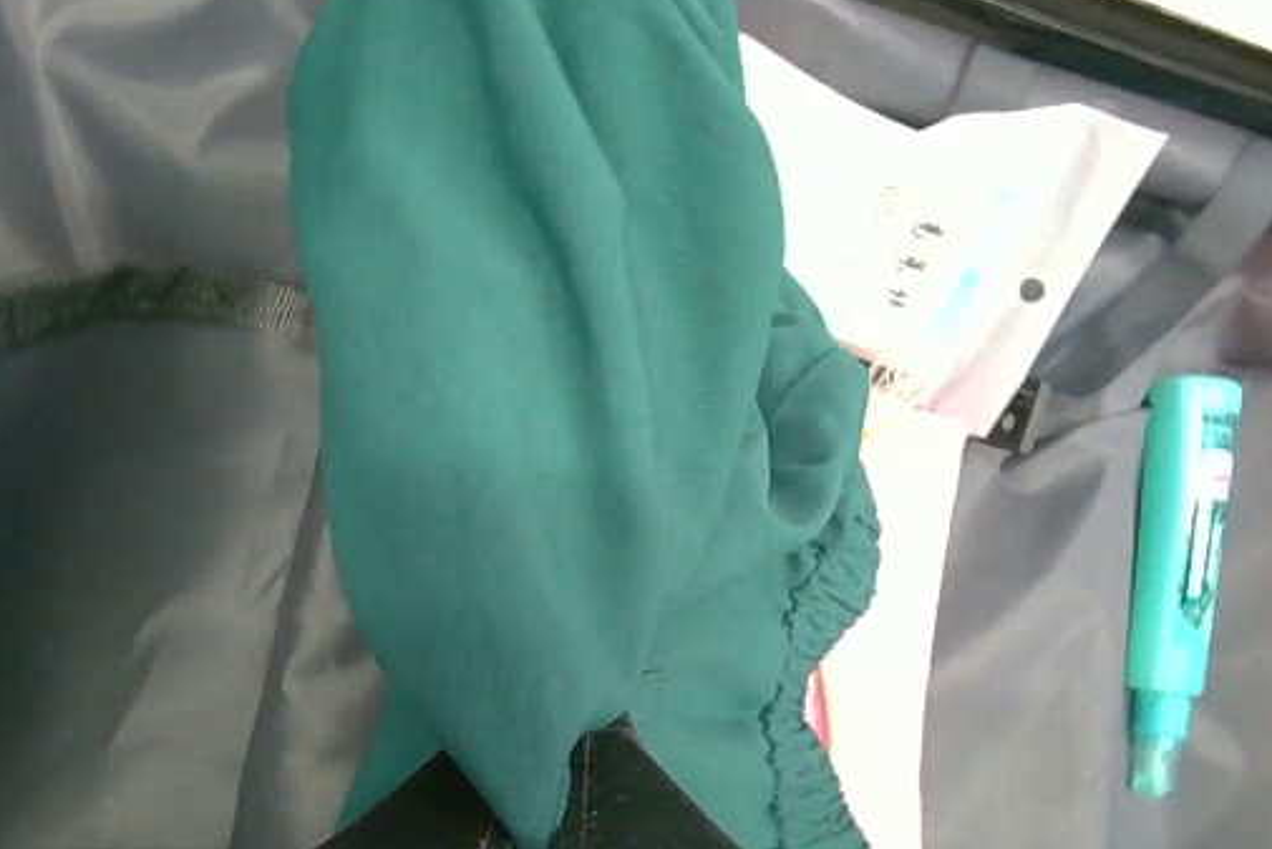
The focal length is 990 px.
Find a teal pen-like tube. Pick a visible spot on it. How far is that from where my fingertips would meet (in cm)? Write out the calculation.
Where the fingertips would meet: at (561, 686), depth: about 14.9 cm
Teal pen-like tube: at (1182, 550), depth: about 40.2 cm
Forward = object depth - fingertip depth = 40.2 - 14.9 = 25.3 cm
Right of the fingertips: about 24.4 cm
Down from the fingertips: about -2.3 cm
Distance = sqrt(forward^2 + right^2 + down^2) = sqrt(25.3^2 + 24.4^2 + (-2.3)^2) = 35.2 cm
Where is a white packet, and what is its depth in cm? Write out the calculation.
Position in the image: (950, 248)
Edge pixels: (888, 395), (946, 119)
Size in the image = sqrt((946 - 888)^2 + (395 - 119)^2) = 282 px
Actual size: about 9.1 cm
Depth = focal length * actual size / size in the image = 990 * 9.1 / 282 = 31.9 cm
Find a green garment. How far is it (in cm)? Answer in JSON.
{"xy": [547, 399], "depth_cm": 10.4}
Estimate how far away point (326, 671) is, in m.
0.22
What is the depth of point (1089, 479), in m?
0.40
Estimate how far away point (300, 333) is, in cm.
21.8
